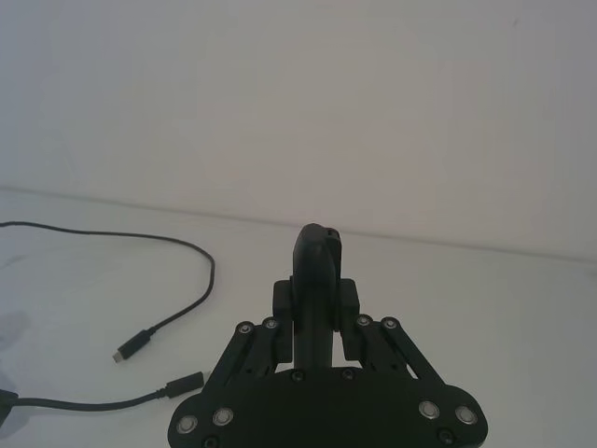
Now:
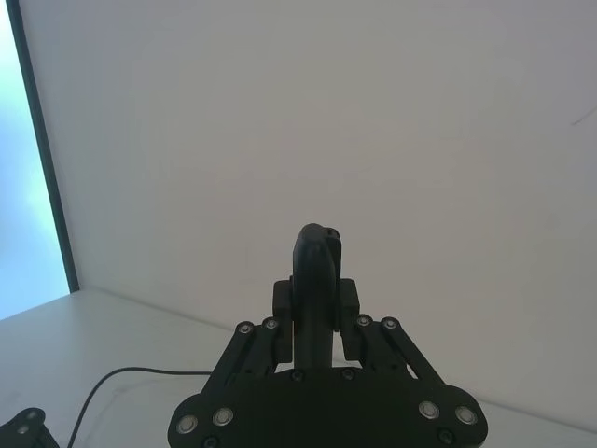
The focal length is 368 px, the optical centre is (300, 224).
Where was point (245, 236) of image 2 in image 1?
[147, 95]
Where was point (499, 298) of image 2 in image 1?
[397, 136]
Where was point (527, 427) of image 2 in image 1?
[415, 247]
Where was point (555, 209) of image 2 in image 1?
[446, 42]
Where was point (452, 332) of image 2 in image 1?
[357, 175]
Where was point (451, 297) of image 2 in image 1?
[355, 139]
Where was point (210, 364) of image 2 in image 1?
[119, 229]
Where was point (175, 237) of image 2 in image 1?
[62, 104]
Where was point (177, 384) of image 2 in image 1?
[84, 246]
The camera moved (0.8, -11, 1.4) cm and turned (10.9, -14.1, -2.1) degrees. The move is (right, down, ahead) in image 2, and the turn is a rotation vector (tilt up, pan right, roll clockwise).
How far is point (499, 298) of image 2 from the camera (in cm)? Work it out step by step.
In image 1: (397, 136)
Lens distortion: small
Without the rotation = (397, 136) rotated by (-10.9, 14.1, 2.1) degrees = (501, 208)
Parallax in y = 208 - 298 = -90 px
Pixels from centre = 208 - 224 = -16 px
Depth = (focal length * move down - pixels from centre * move ahead) / parallax = (368 * (-11) - (-16) * 1.4) / (-90) = (-4048 - (-22.4)) / (-90) = -4025.6 / (-90) = 44.7 cm
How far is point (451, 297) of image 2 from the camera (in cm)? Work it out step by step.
In image 1: (355, 139)
Lens distortion: small
Without the rotation = (355, 139) rotated by (-10.9, 14.1, 2.1) degrees = (453, 211)
Parallax in y = 211 - 297 = -86 px
Pixels from centre = 211 - 224 = -13 px
Depth = (focal length * move down - pixels from centre * move ahead) / parallax = (368 * (-11) - (-13) * 1.4) / (-86) = (-4048 - (-18.2)) / (-86) = -4029.8 / (-86) = 46.9 cm
